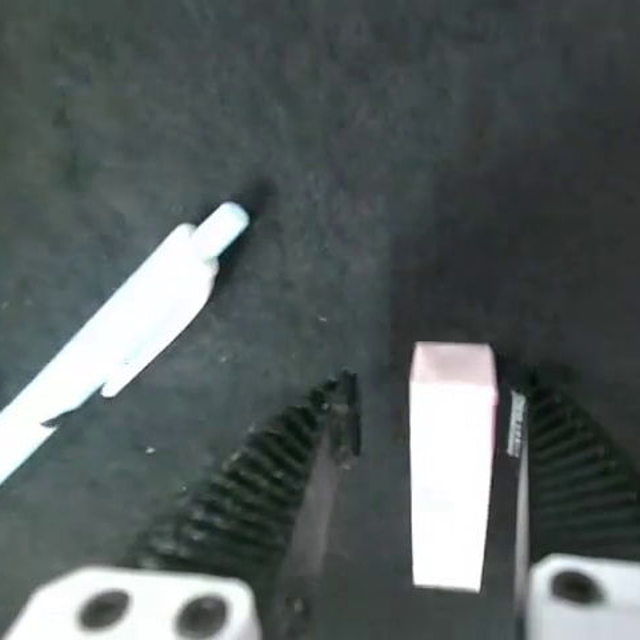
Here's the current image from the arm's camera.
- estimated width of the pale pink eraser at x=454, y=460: 16 millimeters
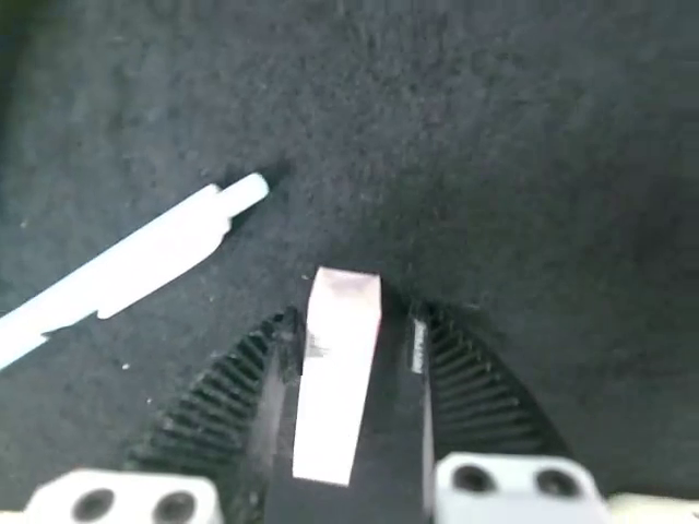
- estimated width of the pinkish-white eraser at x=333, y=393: 17 millimeters
